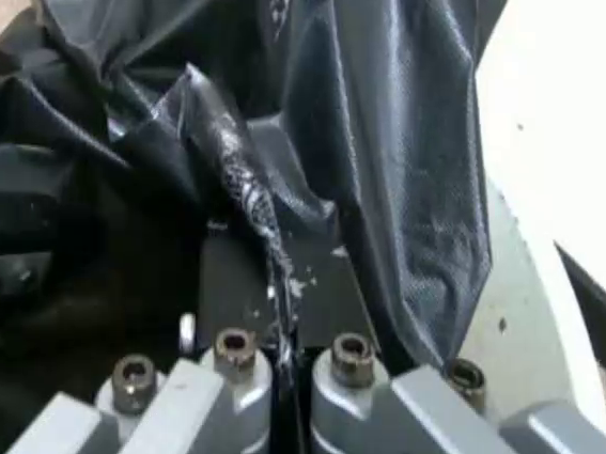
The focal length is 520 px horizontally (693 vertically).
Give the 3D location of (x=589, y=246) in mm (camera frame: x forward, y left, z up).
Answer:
(527, -265, -13)

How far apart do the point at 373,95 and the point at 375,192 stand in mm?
19

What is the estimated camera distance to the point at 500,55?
474mm

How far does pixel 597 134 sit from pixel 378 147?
1.302ft

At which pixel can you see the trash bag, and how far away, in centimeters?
(356, 56), 13.8 centimeters

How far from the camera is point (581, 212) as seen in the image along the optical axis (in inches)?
20.17

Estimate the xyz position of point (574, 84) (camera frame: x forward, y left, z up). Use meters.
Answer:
(0.454, -0.219, 0.088)

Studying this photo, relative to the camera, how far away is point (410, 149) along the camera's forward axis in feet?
0.458

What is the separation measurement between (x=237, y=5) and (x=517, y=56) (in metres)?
0.386

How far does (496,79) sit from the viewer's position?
1.604 feet

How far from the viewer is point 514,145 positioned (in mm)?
514

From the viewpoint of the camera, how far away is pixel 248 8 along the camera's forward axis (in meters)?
0.141

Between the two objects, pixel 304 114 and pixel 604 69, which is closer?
pixel 304 114

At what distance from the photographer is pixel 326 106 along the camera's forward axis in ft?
0.461

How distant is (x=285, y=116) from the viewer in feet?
0.473

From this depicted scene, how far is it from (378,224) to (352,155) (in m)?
0.015
